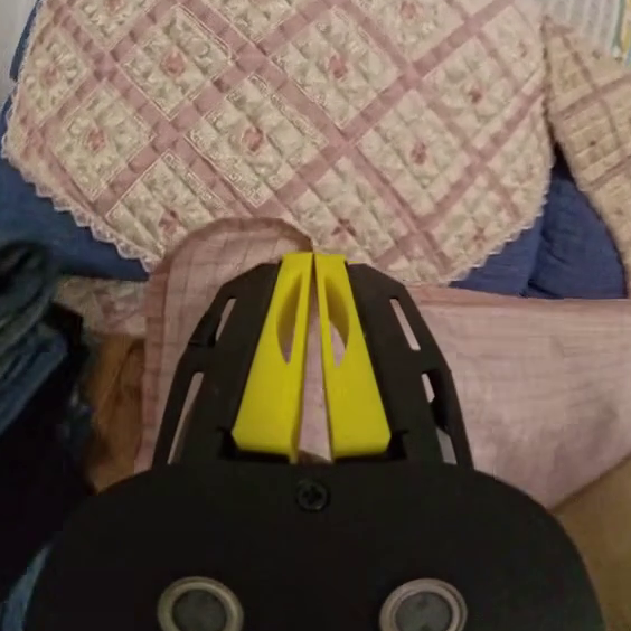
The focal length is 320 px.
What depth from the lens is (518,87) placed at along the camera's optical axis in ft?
1.40

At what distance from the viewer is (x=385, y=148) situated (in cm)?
43.5

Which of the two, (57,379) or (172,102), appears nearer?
(57,379)

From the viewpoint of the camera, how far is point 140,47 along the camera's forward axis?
0.34 m

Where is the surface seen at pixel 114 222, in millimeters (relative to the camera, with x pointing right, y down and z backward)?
(-322, -136, -426)

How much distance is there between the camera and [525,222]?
1.730 ft

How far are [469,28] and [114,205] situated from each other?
69.5 cm

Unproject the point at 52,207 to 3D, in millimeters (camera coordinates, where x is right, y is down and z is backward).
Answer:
(-453, -160, -402)

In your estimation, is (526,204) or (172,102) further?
(526,204)

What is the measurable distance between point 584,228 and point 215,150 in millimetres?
831

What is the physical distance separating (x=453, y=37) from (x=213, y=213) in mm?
519

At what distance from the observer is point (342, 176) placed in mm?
444

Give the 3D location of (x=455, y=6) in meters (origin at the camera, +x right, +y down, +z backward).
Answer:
(0.258, -0.537, -0.344)

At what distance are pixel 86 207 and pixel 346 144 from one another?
435 mm

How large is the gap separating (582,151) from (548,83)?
0.18 metres

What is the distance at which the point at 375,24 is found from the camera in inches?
13.96

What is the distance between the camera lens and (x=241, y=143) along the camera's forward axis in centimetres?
41.3

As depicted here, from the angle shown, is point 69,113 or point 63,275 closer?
point 69,113

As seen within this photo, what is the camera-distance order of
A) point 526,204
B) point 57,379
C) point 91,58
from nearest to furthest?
point 57,379, point 91,58, point 526,204

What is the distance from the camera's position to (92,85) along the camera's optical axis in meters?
0.36

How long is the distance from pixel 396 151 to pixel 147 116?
407 mm

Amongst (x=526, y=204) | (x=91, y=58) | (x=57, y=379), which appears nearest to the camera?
(x=57, y=379)

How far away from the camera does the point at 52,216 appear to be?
0.41 meters
